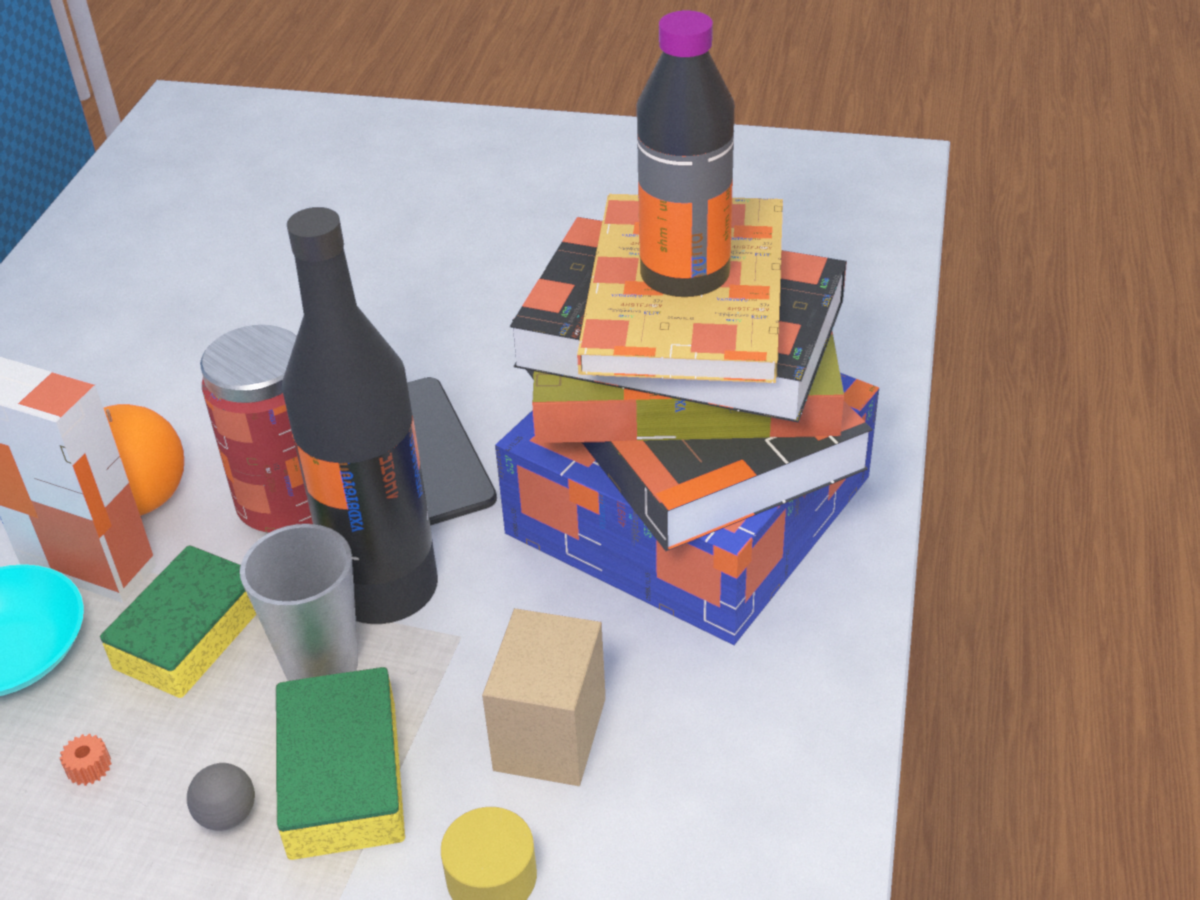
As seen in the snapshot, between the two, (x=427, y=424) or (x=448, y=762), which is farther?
(x=427, y=424)

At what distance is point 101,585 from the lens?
1.044 metres

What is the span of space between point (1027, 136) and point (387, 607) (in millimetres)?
1930

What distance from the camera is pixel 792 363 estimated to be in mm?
915

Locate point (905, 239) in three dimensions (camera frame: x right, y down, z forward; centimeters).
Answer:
(27.1, -18.7, 133.7)

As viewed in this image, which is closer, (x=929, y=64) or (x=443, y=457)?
(x=443, y=457)

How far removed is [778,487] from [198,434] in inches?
18.87

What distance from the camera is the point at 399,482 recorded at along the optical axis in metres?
0.953

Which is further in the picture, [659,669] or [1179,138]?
[1179,138]

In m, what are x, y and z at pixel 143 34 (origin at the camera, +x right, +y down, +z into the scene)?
(-0.909, -0.828, 3.004)

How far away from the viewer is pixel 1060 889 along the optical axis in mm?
1540

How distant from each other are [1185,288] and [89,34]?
1733 millimetres

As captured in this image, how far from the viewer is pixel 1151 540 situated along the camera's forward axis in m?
1.893

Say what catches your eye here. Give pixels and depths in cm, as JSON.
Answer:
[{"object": "book", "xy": [685, 326], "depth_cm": 91.9}, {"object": "box", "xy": [67, 484], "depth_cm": 97.6}]

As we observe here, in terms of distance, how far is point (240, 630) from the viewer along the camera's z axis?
40.20 inches

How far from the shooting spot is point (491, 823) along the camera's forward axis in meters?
0.868

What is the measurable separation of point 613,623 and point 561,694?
0.145m

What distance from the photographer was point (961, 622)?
180.6cm
